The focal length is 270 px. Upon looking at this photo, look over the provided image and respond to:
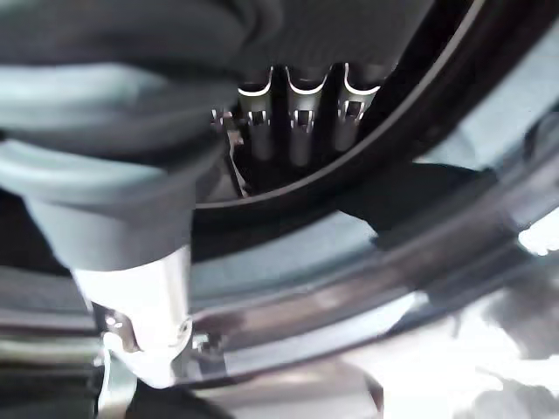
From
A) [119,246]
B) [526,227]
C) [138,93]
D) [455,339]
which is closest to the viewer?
[138,93]

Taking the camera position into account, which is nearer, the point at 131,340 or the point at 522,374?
the point at 131,340

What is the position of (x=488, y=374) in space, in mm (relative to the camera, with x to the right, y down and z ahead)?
(132, 90, 162)

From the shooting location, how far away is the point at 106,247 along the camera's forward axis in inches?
2.55

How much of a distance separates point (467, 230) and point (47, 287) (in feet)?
0.635

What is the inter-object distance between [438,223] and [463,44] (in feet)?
0.247

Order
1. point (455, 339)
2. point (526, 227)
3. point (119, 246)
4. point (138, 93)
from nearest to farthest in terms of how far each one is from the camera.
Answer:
point (138, 93), point (119, 246), point (526, 227), point (455, 339)

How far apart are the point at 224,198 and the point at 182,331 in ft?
0.287

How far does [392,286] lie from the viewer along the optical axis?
0.417ft

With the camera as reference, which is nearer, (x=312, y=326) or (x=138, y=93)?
(x=138, y=93)

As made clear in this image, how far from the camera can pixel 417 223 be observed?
0.120 m

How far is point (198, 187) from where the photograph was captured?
0.220ft

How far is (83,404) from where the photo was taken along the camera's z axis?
13.6 cm

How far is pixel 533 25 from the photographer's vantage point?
99 mm

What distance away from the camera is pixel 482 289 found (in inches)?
4.72

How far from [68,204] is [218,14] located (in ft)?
0.149

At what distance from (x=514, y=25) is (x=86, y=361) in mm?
236

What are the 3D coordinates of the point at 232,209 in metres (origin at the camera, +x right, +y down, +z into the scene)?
(-0.020, -0.008, 0.167)

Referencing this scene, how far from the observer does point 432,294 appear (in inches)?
4.97

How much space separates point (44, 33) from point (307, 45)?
0.172ft

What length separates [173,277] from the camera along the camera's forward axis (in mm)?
79

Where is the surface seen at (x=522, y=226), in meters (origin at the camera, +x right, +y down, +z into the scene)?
(0.101, 0.002, 0.108)

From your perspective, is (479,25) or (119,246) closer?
(119,246)
